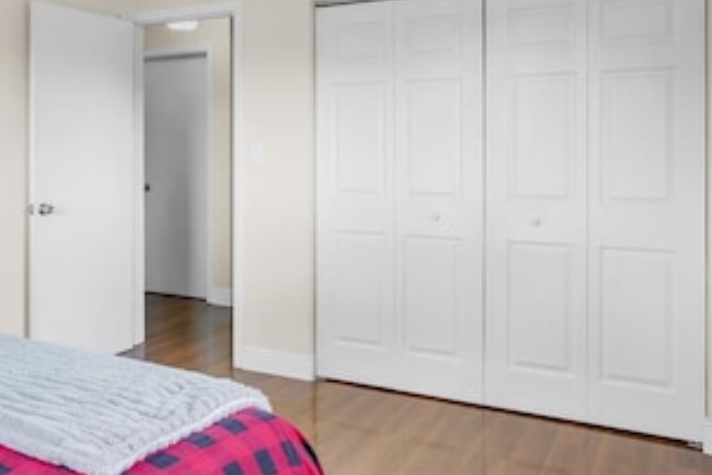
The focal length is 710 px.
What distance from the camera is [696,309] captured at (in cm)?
324

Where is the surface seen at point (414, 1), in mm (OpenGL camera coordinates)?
(284, 1209, -3588)

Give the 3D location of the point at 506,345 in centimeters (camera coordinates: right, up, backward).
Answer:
(69, -50, -359)

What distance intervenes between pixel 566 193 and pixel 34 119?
2.68 metres

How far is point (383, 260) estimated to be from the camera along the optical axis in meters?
3.80

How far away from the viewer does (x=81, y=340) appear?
12.9 ft

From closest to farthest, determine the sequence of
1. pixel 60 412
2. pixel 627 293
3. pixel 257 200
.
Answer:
pixel 60 412 < pixel 627 293 < pixel 257 200

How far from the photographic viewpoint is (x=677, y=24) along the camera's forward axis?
3.15 m

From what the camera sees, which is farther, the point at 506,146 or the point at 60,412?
the point at 506,146

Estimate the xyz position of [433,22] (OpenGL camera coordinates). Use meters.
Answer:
(0.37, 1.09, -3.56)

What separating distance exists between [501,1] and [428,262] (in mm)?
1323

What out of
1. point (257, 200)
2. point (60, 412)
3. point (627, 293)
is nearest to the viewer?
point (60, 412)

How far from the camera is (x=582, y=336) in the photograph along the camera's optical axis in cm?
344

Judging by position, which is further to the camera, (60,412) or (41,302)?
(41,302)

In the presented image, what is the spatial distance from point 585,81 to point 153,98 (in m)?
3.95

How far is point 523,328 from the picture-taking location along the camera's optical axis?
355 cm

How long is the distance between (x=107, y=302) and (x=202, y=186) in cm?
201

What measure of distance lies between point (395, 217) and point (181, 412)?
238 centimetres

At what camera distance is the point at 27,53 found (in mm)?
3542

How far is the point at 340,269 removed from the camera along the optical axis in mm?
3902

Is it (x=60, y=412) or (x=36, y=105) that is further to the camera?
(x=36, y=105)

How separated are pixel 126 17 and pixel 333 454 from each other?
2860 millimetres

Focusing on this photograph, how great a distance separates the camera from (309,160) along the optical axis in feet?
12.7
